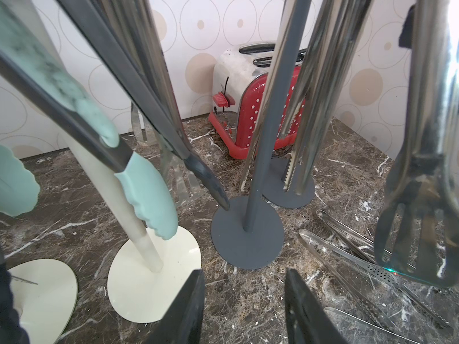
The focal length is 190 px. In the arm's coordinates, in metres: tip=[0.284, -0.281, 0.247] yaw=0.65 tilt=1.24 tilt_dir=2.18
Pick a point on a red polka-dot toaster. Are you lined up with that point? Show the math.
Red polka-dot toaster: at (241, 68)
Spot straight below the gripper: (224, 337)
Gap right in the picture ≈ -0.001 m
Gap up in the picture ≈ 0.381 m
Picture right, in the arm's axes = (cos(yaw), sin(yaw)) = (cos(0.65), sin(0.65)) = (0.796, 0.605)
Picture up, in the arm's axes = (-sin(yaw), cos(yaw)) = (-0.605, 0.796)
Move = gap right × picture right + gap up × picture up = -0.001 × (0.796, 0.605) + 0.381 × (-0.605, 0.796) = (-0.231, 0.303) m
Goal = tip + move = (0.284, -0.281) + (-0.231, 0.303) = (0.053, 0.022) m
Length of the move = √((-0.231)² + 0.303²) = 0.381 m
Lined up (within 0.02 m)? 0.381 ≥ 0.02, so no
